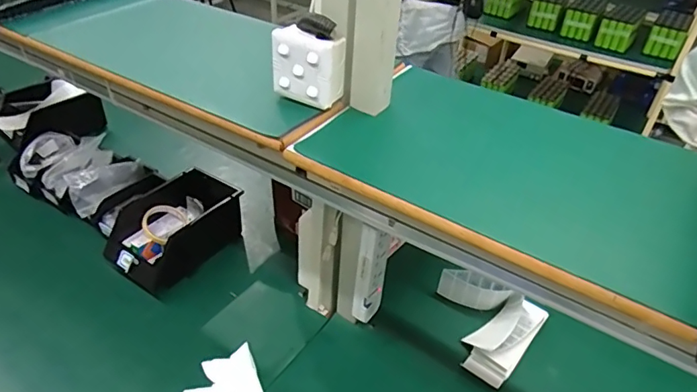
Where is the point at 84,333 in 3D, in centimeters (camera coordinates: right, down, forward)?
(-47.9, 25.0, 91.0)

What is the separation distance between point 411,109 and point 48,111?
1.208m

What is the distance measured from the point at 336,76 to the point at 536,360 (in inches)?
25.54

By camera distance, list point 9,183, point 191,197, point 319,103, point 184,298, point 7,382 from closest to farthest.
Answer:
1. point 319,103
2. point 7,382
3. point 184,298
4. point 191,197
5. point 9,183

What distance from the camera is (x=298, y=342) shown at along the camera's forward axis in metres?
0.911

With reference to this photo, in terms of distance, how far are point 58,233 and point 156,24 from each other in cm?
52.5

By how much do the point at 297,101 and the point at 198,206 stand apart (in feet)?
1.864

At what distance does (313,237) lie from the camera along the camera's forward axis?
2.838 ft

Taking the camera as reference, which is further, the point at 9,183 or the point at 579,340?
the point at 9,183

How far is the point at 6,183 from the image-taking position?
1262 millimetres

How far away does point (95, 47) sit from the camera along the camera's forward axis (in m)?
1.044

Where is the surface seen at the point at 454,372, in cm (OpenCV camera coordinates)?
(18.6, 31.0, 87.5)

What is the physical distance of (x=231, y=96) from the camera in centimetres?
148.8

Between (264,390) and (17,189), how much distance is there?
876mm

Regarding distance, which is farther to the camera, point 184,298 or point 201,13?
point 201,13

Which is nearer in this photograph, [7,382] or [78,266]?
[7,382]

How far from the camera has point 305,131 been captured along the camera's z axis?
0.617 m

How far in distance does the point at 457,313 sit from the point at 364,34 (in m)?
0.614

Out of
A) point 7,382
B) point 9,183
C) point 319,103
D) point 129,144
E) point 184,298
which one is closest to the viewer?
point 319,103

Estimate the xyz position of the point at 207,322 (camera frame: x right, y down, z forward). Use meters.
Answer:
(-0.266, 0.239, 0.945)

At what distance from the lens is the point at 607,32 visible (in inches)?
99.66

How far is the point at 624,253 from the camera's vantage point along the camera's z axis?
560mm

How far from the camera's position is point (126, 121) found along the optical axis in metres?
1.507
